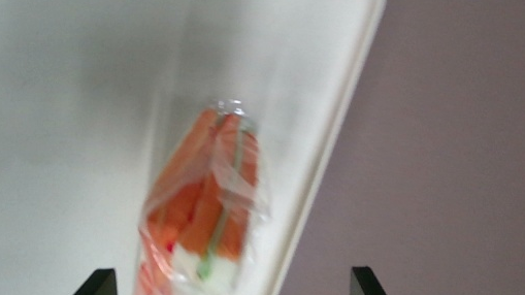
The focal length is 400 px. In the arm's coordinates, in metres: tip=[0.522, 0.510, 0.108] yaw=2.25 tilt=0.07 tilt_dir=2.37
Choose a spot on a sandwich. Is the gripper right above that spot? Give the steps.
Sandwich: pixel (205, 217)
Where the gripper would land: (237, 230)
Error right in the image ≈ -0.015 m
Error up in the image ≈ 0.010 m
Image right, in the arm's axes = (cos(yaw), sin(yaw)) = (cos(2.25), sin(2.25)) = (-0.628, 0.778)
Image up, in the arm's axes = (-sin(yaw), cos(yaw)) = (-0.778, -0.628)
Move = error right · image right + error up · image up = -0.015 · (-0.628, 0.778) + 0.010 · (-0.778, -0.628) = (0.002, -0.018) m
Goal = tip + move = (0.522, 0.510) + (0.002, -0.018) = (0.524, 0.492) m
Distance to move = √(0.002² + (-0.018)²) = 0.018 m
Lined up (within 0.02 m)? 0.018 < 0.02, so yes
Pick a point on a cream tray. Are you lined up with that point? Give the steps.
Cream tray: pixel (52, 41)
Where the gripper would land: (237, 230)
Error right in the image ≈ -0.112 m
Error up in the image ≈ 0.103 m
Image right, in the arm's axes = (cos(yaw), sin(yaw)) = (cos(2.25), sin(2.25)) = (-0.628, 0.778)
Image up, in the arm's axes = (-sin(yaw), cos(yaw)) = (-0.778, -0.628)
Move = error right · image right + error up · image up = -0.112 · (-0.628, 0.778) + 0.103 · (-0.778, -0.628) = (-0.010, -0.152) m
Goal = tip + move = (0.522, 0.510) + (-0.010, -0.152) = (0.512, 0.358) m
Distance to move = √((-0.010)² + (-0.152)²) = 0.152 m
Lined up (within 0.02 m)? 0.152 ≥ 0.02, so no
